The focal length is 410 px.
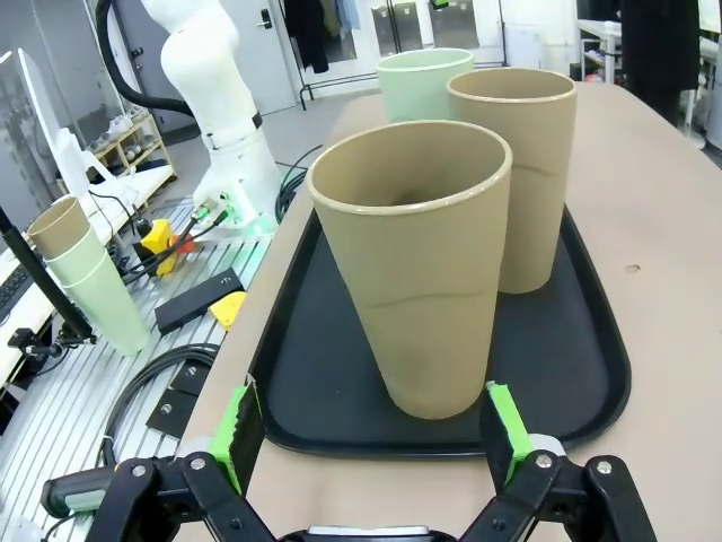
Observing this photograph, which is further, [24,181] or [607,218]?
[24,181]

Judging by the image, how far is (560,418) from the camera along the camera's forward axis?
21.8 centimetres

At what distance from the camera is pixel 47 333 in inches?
23.78

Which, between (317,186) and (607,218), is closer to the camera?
(317,186)

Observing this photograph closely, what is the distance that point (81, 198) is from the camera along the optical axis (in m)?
0.723

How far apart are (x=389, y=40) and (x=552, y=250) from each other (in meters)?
3.781

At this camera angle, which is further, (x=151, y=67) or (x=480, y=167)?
(x=151, y=67)

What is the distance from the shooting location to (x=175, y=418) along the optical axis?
17.36 inches

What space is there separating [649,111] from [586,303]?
0.540 meters

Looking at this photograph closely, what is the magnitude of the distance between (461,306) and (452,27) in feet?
12.979

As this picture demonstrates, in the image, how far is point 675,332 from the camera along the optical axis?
0.807 feet

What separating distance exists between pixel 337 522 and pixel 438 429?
0.082m

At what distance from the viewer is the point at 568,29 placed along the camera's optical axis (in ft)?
10.218

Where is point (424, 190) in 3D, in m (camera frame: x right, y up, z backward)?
(0.031, 0.049, -0.215)

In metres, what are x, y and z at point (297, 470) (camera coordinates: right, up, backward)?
(-0.045, -0.119, -0.237)

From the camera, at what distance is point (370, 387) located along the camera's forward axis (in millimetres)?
269

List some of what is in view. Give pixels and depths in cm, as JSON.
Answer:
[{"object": "tray", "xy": [564, 340], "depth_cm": 26.2}, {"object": "mint cup", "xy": [423, 79], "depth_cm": 29.1}]

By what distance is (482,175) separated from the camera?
187mm
